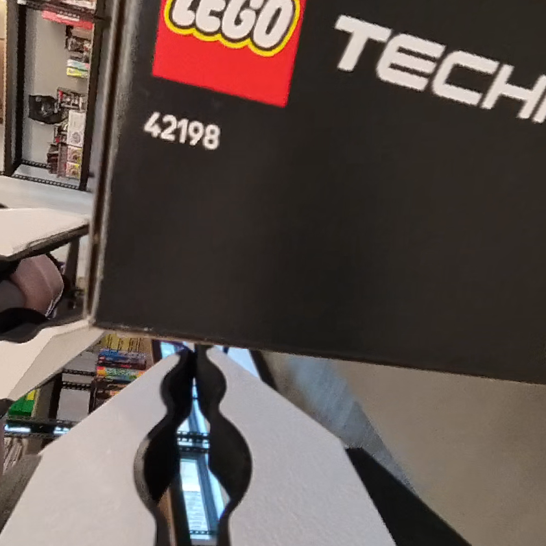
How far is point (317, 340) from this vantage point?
0.446ft

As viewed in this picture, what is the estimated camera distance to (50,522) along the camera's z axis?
7.0 centimetres

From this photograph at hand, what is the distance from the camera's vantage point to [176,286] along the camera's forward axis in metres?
0.123

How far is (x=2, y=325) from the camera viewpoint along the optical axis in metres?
0.213

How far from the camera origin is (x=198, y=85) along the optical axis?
0.397 feet

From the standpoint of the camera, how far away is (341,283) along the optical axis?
136 millimetres

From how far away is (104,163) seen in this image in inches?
4.62

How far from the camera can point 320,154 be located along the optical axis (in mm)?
131

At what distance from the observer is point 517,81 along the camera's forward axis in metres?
0.145

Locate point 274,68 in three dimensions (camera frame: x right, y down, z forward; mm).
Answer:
(-2, -41, 126)
